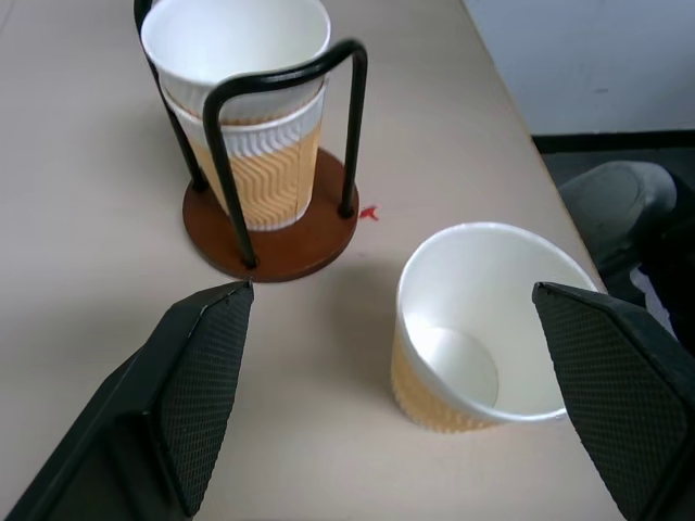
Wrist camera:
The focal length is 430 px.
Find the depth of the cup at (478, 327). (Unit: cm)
21.6 cm
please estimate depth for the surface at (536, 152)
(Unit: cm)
30.9 cm
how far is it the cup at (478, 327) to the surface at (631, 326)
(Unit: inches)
5.8 in
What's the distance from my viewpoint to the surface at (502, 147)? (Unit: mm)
309 mm
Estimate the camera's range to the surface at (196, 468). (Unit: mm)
71 mm
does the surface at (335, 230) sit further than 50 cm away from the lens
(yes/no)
no
